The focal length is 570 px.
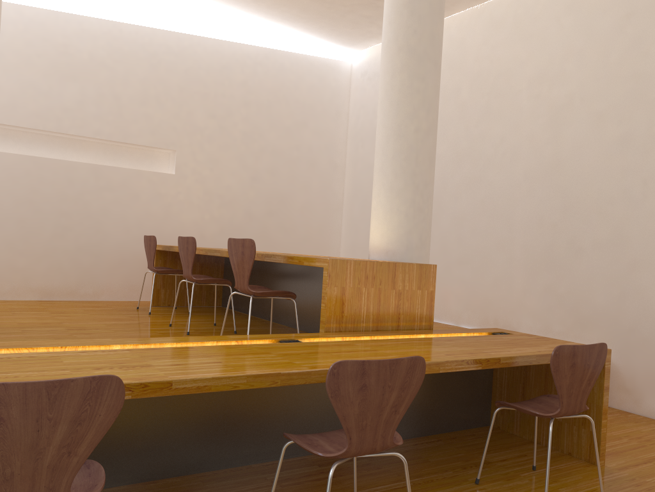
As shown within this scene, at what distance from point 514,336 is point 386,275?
2.73 feet

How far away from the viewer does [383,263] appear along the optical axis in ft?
10.3

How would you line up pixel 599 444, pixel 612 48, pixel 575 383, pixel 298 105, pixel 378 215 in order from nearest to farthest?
pixel 575 383
pixel 599 444
pixel 378 215
pixel 612 48
pixel 298 105

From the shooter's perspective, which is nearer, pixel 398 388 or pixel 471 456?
pixel 398 388

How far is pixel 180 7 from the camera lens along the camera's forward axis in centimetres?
627

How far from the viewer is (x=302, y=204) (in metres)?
7.04

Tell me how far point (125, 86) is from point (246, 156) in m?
1.50

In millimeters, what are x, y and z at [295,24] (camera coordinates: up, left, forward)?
(2538, 370, 6496)

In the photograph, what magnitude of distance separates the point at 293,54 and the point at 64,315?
13.5ft

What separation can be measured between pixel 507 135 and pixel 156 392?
4359mm

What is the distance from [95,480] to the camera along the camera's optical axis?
1.46 m

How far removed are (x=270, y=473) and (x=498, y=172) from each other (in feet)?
12.0

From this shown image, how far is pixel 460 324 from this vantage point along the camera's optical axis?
5532 millimetres

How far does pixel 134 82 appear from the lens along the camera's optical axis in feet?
19.4

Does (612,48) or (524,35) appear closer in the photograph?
(612,48)

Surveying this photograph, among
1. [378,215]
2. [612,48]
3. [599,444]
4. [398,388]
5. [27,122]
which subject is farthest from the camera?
[27,122]

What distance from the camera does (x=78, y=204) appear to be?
5.66 metres

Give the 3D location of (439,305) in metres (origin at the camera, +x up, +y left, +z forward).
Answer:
(-0.60, -1.15, 5.79)

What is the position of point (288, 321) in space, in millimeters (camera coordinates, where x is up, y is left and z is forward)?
(-633, 328, 4736)

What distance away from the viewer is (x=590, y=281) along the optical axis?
174 inches

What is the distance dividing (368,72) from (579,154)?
3280 millimetres

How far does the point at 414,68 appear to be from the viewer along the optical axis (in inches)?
150

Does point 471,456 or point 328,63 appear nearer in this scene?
point 471,456
